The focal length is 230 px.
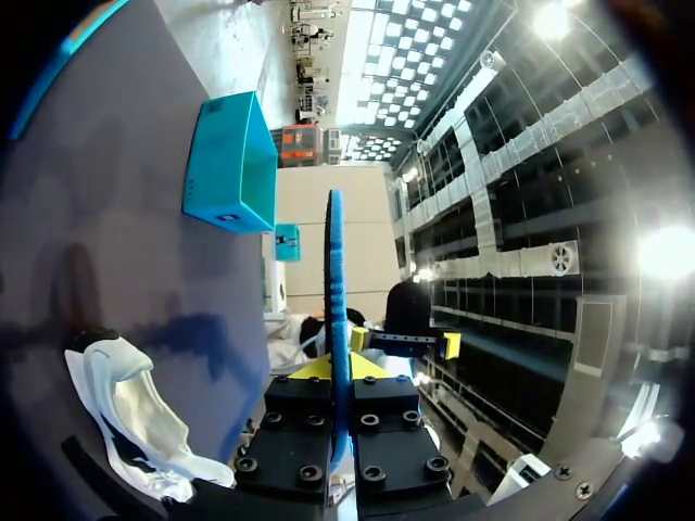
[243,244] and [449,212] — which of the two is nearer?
[243,244]

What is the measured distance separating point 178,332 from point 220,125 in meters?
0.450

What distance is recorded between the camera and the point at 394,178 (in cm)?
780.1

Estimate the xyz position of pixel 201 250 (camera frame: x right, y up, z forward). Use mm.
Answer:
(-348, 38, 477)

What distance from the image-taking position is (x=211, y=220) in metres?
0.494

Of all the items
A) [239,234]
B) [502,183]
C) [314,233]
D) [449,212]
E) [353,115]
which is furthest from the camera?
[353,115]

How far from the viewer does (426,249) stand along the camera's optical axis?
6.706 m

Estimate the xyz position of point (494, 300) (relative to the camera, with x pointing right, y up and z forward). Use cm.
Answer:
(330.8, -75.9, 428.2)

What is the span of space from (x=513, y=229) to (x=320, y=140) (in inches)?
164.77

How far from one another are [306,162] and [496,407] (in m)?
6.463

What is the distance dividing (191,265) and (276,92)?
5460 millimetres

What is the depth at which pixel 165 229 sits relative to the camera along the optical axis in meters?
0.328

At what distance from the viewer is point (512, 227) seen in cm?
372.2

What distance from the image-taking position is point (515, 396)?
311.3cm

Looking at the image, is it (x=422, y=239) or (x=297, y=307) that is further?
(x=422, y=239)

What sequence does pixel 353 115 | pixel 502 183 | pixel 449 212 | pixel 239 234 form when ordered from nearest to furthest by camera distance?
pixel 239 234, pixel 502 183, pixel 449 212, pixel 353 115

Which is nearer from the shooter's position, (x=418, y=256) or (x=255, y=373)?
(x=255, y=373)

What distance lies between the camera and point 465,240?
4986 millimetres

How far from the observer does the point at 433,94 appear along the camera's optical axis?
17.081 feet

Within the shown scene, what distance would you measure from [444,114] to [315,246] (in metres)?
5.946

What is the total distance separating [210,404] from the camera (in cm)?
40.7

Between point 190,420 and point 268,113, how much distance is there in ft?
16.585

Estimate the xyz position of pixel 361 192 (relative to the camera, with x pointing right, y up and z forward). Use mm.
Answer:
(191, 889, 2687)
